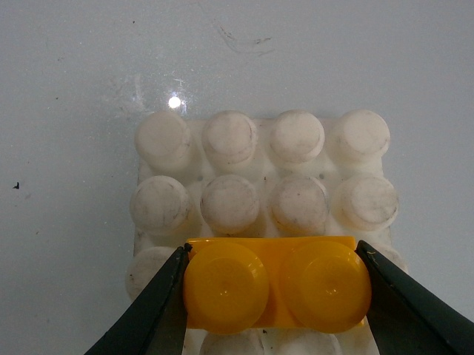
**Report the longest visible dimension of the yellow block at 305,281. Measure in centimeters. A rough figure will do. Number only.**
5

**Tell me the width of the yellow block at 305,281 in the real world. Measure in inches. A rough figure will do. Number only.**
1

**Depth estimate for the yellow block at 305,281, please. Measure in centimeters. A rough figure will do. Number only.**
8

